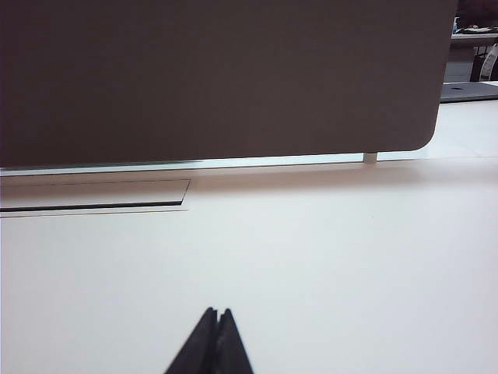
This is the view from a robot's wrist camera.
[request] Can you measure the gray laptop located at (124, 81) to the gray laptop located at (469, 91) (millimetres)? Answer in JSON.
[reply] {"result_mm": 1043}
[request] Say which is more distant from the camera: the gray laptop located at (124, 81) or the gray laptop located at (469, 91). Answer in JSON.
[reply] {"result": "gray laptop located at (469, 91)"}
